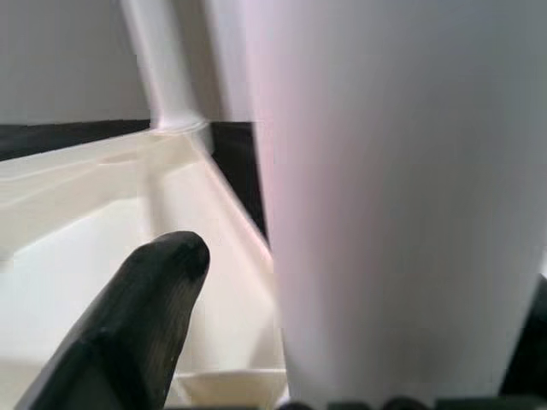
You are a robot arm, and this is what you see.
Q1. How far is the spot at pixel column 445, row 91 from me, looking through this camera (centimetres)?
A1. 5.5

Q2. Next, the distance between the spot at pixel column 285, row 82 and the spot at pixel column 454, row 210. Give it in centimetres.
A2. 3.4

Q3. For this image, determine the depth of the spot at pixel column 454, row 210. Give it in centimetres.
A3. 5.5

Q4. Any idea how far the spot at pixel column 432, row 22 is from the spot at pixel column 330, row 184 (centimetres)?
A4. 2.6

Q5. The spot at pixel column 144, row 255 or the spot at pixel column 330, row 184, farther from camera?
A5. spot at pixel column 144, row 255

